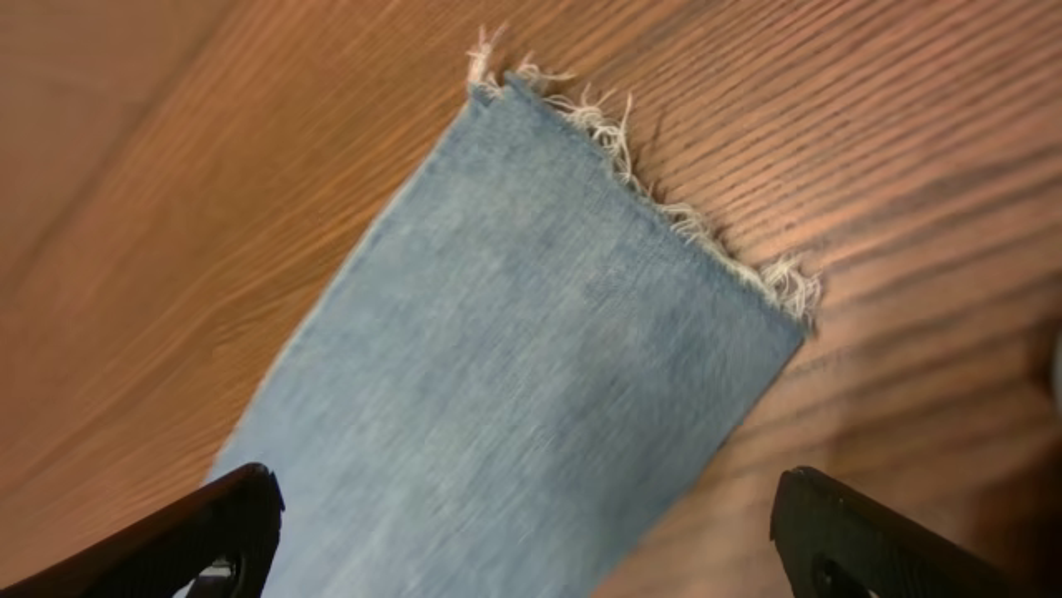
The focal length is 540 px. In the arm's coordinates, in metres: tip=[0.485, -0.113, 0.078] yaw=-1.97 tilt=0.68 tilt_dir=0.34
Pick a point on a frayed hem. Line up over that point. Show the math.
Frayed hem: at (790, 289)
Where the gripper would land: (653, 422)
Error right in the image ≈ 0.038 m
Error up in the image ≈ 0.040 m
Image right, in the arm's axes = (cos(yaw), sin(yaw)) = (cos(-1.97), sin(-1.97)) = (-0.389, -0.921)
Image up, in the arm's axes = (-sin(yaw), cos(yaw)) = (0.921, -0.389)
Move = error right * image right + error up * image up = 0.038 * (-0.389, -0.921) + 0.040 * (0.921, -0.389) = (0.022, -0.051) m
Goal = tip + move = (0.485, -0.113) + (0.022, -0.051) = (0.507, -0.164) m
Length of the move = sqrt(0.022^2 + (-0.051)^2) = 0.056 m
Lined up already (within 0.02 m)? 0.056 >= 0.02, so no
